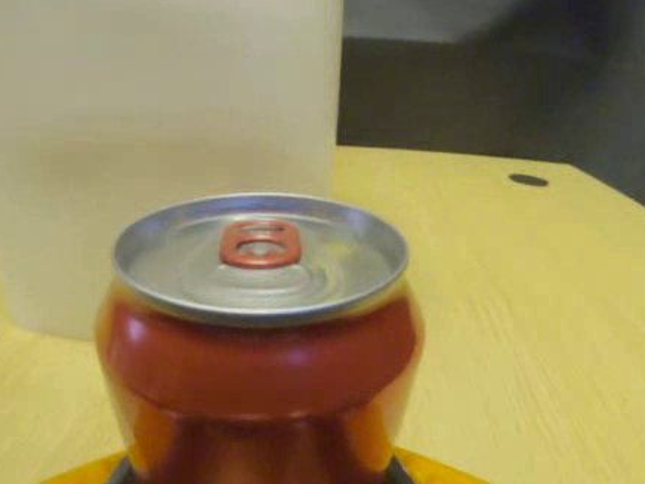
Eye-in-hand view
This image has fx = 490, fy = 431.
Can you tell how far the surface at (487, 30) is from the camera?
The camera is 616 mm from the surface at (487, 30).
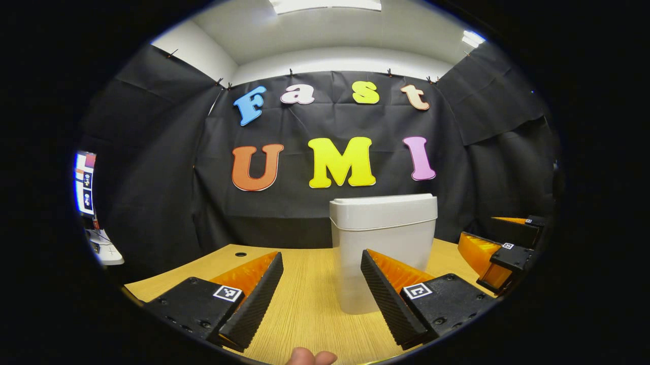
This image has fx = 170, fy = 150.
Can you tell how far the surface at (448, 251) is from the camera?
The camera is 461 mm from the surface at (448, 251).
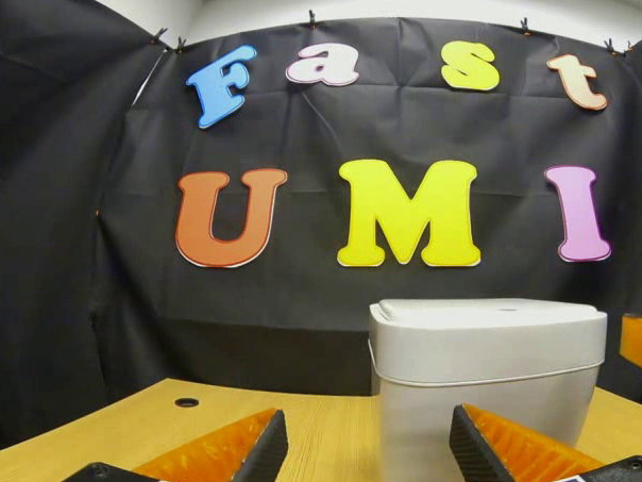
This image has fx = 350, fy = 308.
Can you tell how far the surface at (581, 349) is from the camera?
The camera is 171 mm from the surface at (581, 349).
